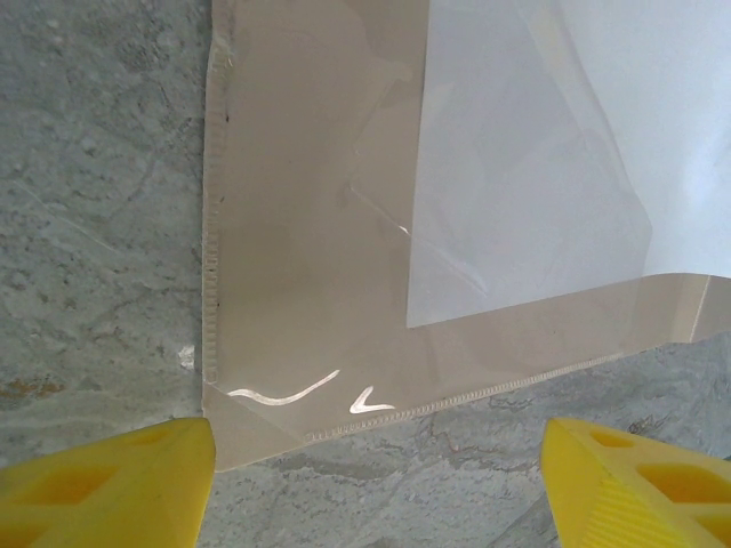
* **the spot at pixel (121, 331) distance from lens (metres):** 0.093
* **camera-to-spot at pixel (13, 404) distance (metres):** 0.086
* **foreground pick, the spot at pixel (660, 472) vs the spot at pixel (125, 283):** spot at pixel (660, 472)
* **real distance the spot at pixel (121, 331) to the spot at pixel (125, 283) (metres):** 0.011
* **larger camera distance the spot at pixel (53, 442) or the spot at pixel (382, 184):** spot at pixel (382, 184)
* **the spot at pixel (400, 22) distance to camera (metres):** 0.106
